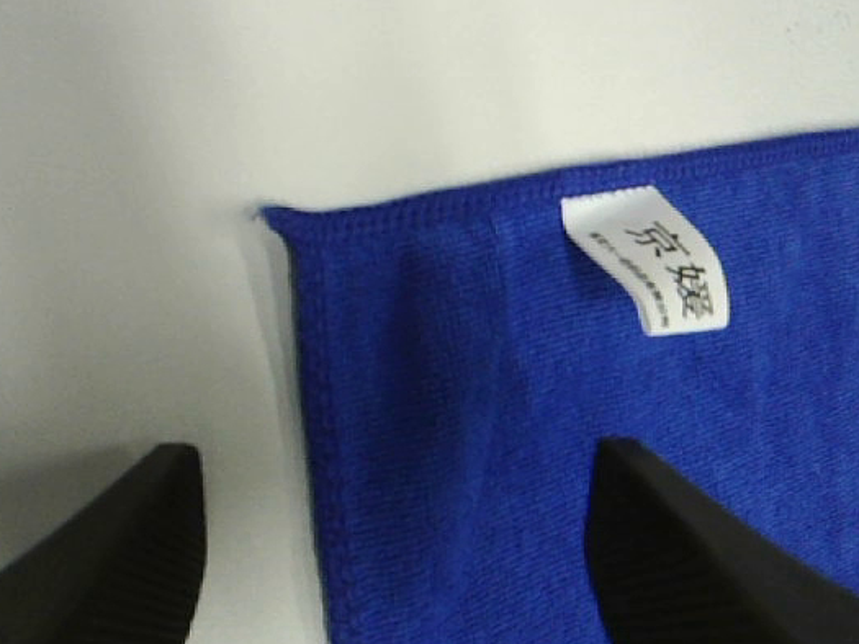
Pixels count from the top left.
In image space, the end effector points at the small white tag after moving up.
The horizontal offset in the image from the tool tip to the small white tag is 4.7 cm to the right.
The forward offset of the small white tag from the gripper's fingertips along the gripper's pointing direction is 3.6 cm.
